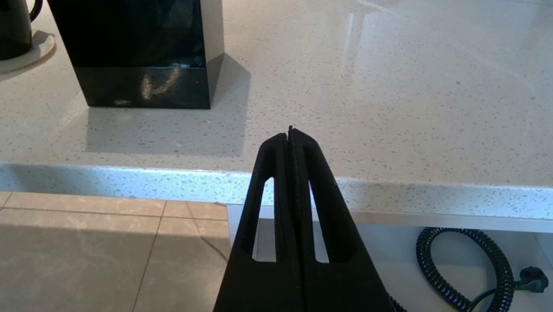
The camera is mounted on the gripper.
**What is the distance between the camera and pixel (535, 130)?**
367 millimeters

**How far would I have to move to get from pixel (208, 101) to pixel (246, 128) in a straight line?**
50 millimeters

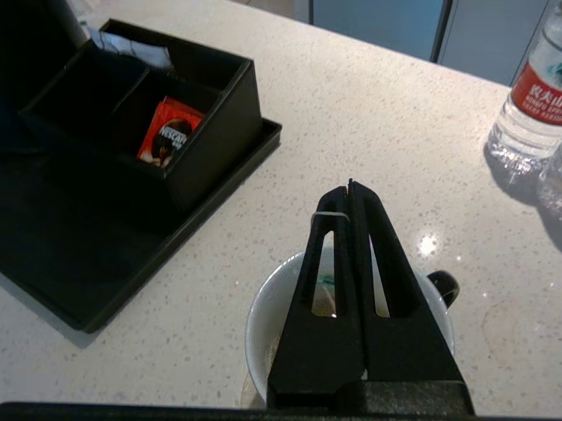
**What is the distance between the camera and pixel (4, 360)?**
267 millimeters

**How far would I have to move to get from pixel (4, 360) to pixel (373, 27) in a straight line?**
1574 millimeters

